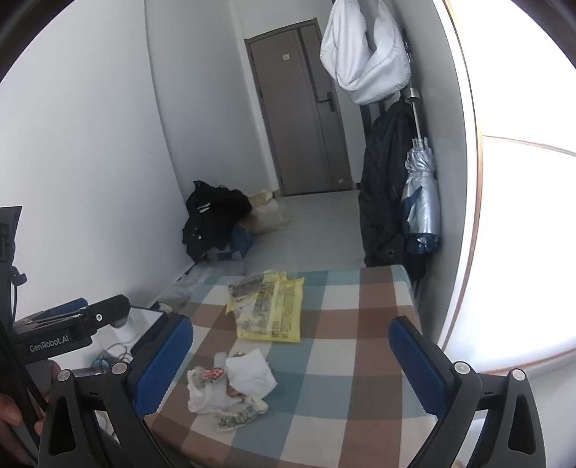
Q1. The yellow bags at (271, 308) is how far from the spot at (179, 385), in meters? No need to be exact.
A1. 0.20 meters

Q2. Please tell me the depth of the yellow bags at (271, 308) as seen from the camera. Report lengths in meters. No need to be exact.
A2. 0.37 meters

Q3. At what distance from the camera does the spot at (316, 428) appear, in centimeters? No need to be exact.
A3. 19 centimeters

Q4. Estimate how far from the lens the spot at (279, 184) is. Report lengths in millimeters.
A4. 2766 millimeters

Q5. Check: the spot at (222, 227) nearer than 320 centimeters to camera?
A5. yes

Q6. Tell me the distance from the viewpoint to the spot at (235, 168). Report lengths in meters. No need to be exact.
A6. 2.03 meters

